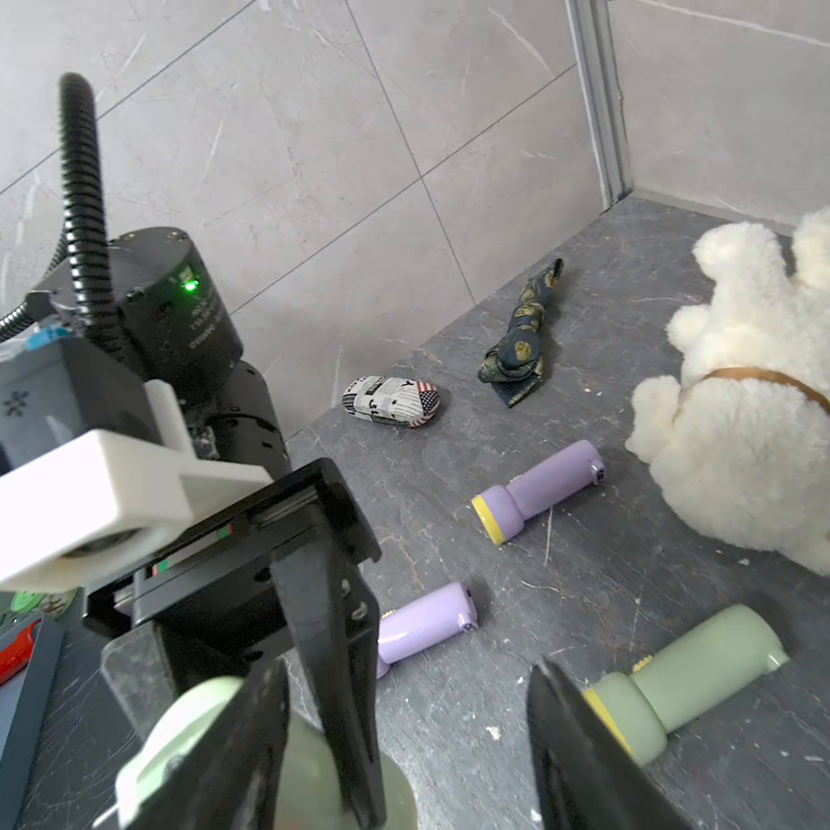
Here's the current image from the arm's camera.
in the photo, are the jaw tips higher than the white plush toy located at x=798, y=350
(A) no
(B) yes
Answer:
(A) no
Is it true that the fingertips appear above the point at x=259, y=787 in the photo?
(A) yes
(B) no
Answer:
(A) yes
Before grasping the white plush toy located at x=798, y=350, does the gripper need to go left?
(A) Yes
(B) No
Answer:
(B) No
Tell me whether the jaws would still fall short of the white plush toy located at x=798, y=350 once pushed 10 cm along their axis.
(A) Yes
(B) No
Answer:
(A) Yes
